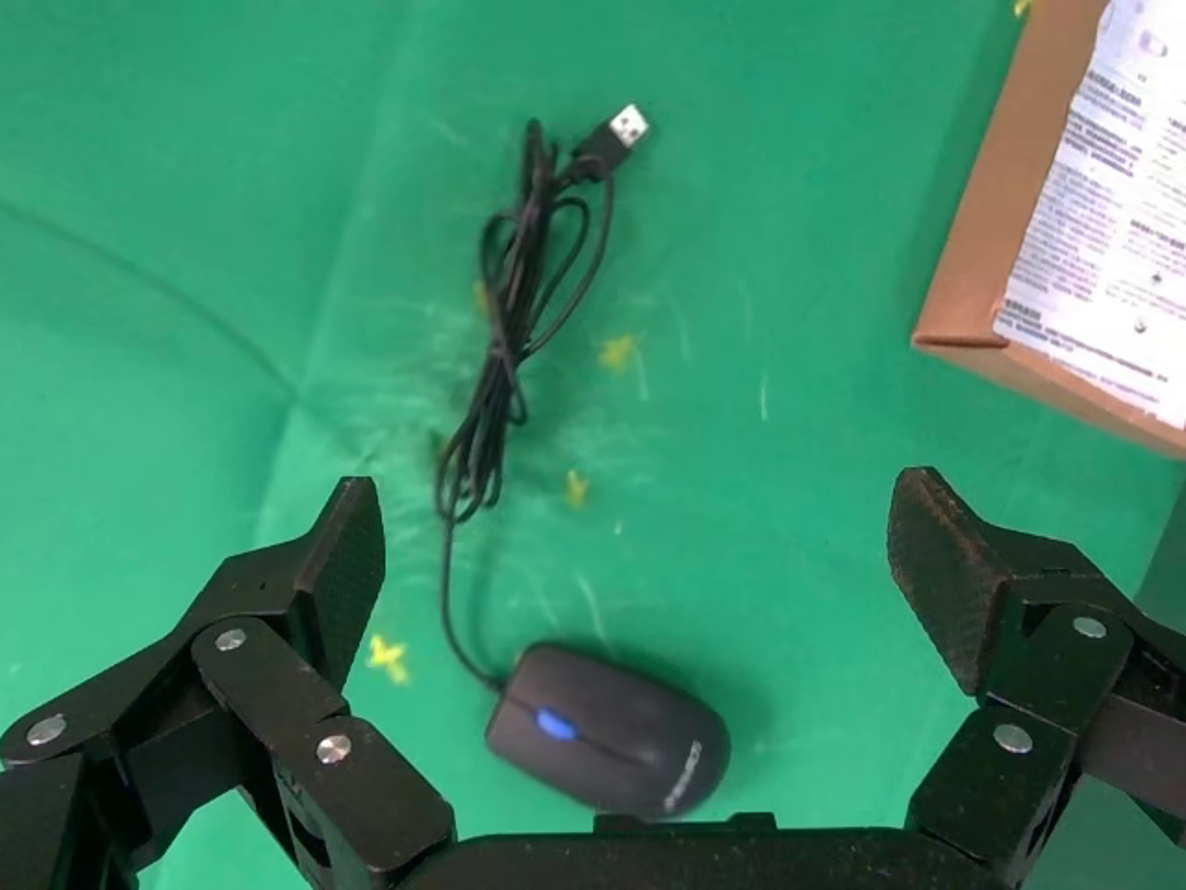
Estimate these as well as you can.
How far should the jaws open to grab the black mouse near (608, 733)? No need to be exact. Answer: Best guess: 6 centimetres.
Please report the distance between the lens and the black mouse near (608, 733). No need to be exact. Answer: I'd say 33 centimetres.
